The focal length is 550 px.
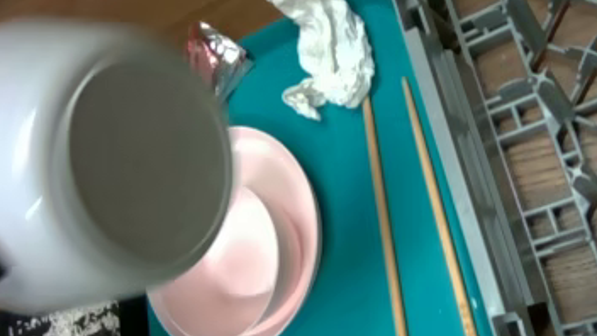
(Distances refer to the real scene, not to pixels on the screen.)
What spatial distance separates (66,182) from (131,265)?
0.034m

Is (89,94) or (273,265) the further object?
(273,265)

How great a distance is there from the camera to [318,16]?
421 millimetres

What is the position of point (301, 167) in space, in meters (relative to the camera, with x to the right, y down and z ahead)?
(0.004, -0.001, 0.427)

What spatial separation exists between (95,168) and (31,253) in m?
0.031

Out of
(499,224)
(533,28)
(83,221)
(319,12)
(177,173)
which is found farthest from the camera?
(319,12)

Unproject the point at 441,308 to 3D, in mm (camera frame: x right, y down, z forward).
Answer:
(98, 95, 366)

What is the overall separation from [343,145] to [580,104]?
0.591 ft

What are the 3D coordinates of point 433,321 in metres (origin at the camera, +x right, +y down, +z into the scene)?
(0.093, 0.105, 0.368)

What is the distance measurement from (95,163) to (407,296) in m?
0.258

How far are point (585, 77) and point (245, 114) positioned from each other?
0.284 metres

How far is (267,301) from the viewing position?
1.305 ft

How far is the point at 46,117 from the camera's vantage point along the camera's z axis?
17.5 cm

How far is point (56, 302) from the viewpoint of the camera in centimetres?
19.7

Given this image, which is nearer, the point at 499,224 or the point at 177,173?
the point at 177,173

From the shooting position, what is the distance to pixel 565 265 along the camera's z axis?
1.050 ft

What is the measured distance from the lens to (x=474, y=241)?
0.857 feet

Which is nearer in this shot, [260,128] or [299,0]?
[299,0]

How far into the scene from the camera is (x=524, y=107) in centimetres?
34.6

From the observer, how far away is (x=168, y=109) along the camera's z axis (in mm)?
206

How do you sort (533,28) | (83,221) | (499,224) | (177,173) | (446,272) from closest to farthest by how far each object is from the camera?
(83,221) < (177,173) < (499,224) < (533,28) < (446,272)

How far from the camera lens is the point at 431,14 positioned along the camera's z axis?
345mm

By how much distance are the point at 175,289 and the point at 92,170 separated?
0.302 meters
